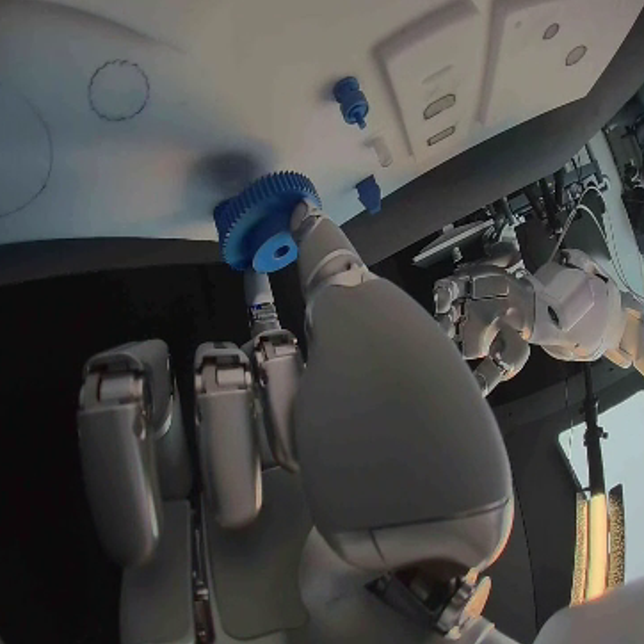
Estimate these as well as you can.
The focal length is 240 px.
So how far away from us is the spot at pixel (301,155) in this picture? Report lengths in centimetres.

The depth of the spot at pixel (301,155) is 14.0 cm.

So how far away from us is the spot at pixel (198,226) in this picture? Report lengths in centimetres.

The depth of the spot at pixel (198,226) is 15.9 cm.

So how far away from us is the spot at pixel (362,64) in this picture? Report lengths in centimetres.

The depth of the spot at pixel (362,64) is 8.9 cm.

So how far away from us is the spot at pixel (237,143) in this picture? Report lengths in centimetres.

The depth of the spot at pixel (237,143) is 10.8 cm.

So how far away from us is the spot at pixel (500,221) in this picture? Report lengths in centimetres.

The depth of the spot at pixel (500,221) is 114.0 cm.

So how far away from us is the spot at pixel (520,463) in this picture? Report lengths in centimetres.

The depth of the spot at pixel (520,463) is 161.4 cm.

